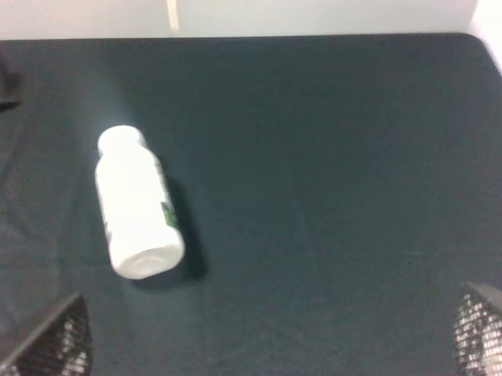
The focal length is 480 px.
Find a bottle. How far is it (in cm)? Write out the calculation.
Pixel: (135, 215)
Opposite edges: (101, 210), (168, 191)
Span in pixels = sqrt((168 - 101)^2 + (210 - 191)^2) = 70 px
Physical span: about 5.9 cm
Distance from the camera = focal length * physical span / span in pixels = 480 * 5.9 / 70 = 40.5 cm
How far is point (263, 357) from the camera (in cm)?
36.3
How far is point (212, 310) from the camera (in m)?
0.388
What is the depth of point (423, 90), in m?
0.584
